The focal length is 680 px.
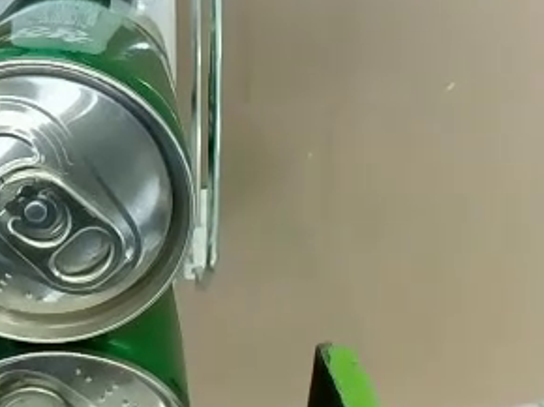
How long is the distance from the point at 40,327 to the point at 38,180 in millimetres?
28

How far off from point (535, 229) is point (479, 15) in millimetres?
108

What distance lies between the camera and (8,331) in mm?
112

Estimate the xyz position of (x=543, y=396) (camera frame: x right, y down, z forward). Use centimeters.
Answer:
(15.8, 11.1, 36.4)

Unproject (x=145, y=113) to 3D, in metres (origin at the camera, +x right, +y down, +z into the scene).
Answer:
(-0.019, -0.014, 0.103)

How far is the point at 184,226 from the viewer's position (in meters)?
0.113

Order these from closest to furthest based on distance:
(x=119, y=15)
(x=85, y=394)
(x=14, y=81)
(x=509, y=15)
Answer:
1. (x=14, y=81)
2. (x=85, y=394)
3. (x=119, y=15)
4. (x=509, y=15)

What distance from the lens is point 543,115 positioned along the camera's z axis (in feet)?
0.922

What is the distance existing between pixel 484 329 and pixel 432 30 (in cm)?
15.4

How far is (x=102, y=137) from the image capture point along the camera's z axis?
0.103m

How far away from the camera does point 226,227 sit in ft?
0.900

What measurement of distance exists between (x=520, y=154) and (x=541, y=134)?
1.3cm

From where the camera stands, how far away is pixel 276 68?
0.249 metres

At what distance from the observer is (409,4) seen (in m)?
0.248

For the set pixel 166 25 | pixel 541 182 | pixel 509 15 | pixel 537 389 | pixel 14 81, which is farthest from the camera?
pixel 537 389

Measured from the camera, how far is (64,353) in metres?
0.119

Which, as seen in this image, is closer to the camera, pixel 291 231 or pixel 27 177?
pixel 27 177

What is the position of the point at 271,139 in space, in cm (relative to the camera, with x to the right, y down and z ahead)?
(0.0, -2.4, 26.1)

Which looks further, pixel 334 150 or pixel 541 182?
pixel 541 182

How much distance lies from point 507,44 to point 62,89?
0.699ft

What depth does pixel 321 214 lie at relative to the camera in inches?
11.04

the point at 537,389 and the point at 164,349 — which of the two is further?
the point at 537,389

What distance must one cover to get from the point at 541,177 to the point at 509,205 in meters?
0.019
